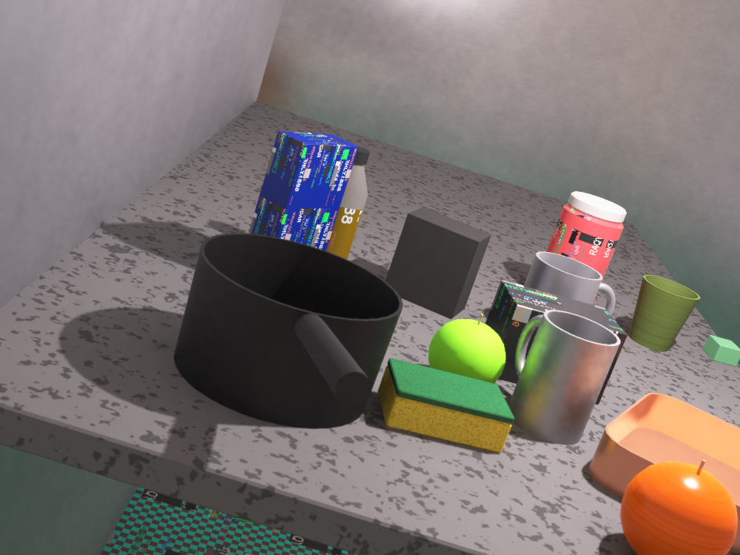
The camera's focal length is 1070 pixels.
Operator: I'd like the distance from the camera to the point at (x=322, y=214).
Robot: around 109.5 centimeters
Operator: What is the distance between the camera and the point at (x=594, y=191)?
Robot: around 342.5 centimeters
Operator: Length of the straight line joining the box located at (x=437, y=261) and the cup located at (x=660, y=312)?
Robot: around 31.2 centimeters
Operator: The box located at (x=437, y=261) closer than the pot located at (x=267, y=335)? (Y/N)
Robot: N
